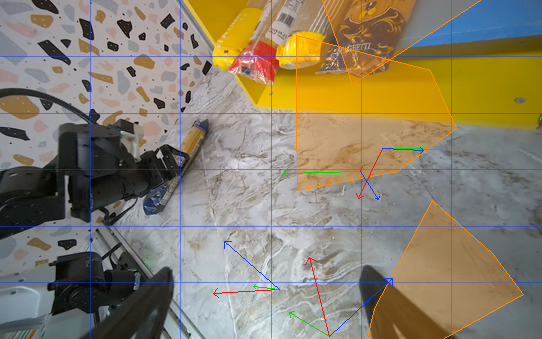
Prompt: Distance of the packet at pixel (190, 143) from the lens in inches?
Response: 21.1

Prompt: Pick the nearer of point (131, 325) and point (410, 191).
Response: point (131, 325)

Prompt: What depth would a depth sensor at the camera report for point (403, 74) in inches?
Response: 13.9

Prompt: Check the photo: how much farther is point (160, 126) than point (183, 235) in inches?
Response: 10.7

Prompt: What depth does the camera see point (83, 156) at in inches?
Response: 10.9

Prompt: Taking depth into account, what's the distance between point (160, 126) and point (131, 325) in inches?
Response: 30.3

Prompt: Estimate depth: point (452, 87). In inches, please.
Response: 12.1

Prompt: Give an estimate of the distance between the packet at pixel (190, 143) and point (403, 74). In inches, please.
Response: 20.2

